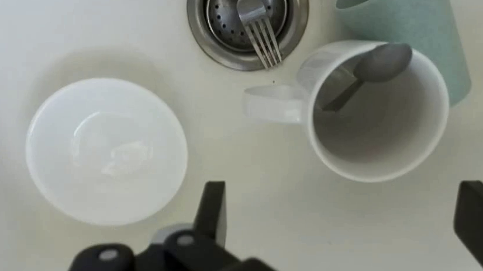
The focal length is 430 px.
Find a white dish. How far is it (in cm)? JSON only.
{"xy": [107, 152], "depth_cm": 41.4}
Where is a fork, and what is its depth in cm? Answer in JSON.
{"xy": [252, 7], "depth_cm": 41.7}
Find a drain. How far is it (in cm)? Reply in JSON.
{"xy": [297, 7], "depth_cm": 42.1}
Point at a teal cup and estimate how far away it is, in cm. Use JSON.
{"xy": [423, 28], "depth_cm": 32.5}
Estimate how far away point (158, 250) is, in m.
0.12
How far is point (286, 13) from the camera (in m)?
0.43
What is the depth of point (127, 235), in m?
0.44
